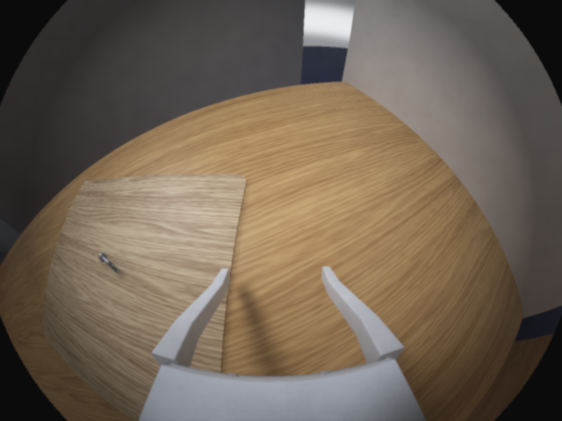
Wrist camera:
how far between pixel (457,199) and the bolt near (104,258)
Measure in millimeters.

490

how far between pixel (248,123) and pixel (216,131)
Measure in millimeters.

52

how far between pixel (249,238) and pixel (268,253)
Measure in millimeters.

23

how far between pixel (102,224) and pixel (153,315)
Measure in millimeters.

156

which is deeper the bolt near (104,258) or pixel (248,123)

pixel (248,123)

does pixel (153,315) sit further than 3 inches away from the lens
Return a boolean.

true

